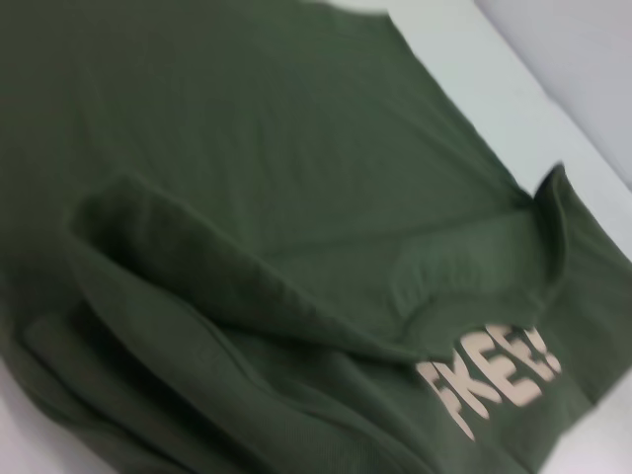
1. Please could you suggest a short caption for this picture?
A rumpled green garment with pale printing rests on a light surface.
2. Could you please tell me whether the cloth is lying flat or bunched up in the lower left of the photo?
It is bunched up into long, rounded folds there.
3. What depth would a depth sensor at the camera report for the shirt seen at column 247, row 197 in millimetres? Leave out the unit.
348
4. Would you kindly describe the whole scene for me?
A dark green piece of fabric, which looks like a garment, lies crumpled on a pale surface. Part of it is folded over, and some light printed letters show near the lower right. The picture is somewhat blurry.
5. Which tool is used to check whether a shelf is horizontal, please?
A spirit level
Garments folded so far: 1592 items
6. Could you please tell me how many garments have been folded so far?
1592 items
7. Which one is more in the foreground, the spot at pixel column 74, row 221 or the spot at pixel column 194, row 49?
spot at pixel column 74, row 221
